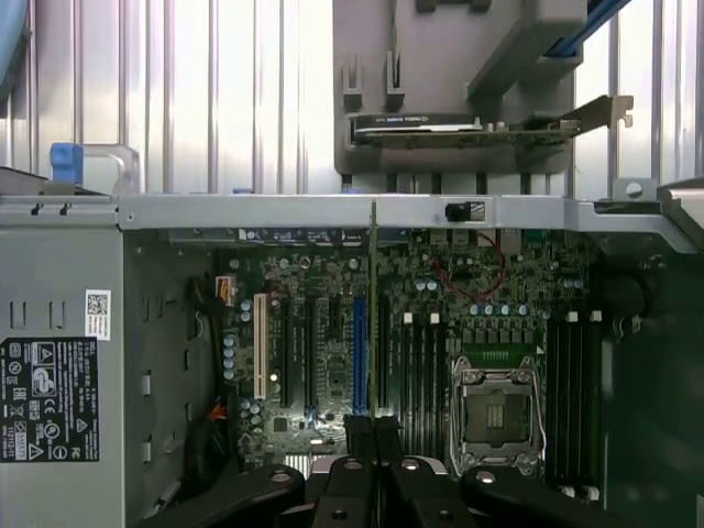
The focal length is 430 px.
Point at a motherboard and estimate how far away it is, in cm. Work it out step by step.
Position in the image: (470, 360)
Edges: (222, 345), (590, 356)
Apparent size = sqrt((590 - 222)^2 + (356 - 345)^2) = 368 px
True size: about 30.9 cm
Depth = focal length * true size / apparent size = 430 * 30.9 / 368 = 36.1 cm
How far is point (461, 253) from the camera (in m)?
0.364
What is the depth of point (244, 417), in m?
0.357
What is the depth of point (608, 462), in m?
0.358
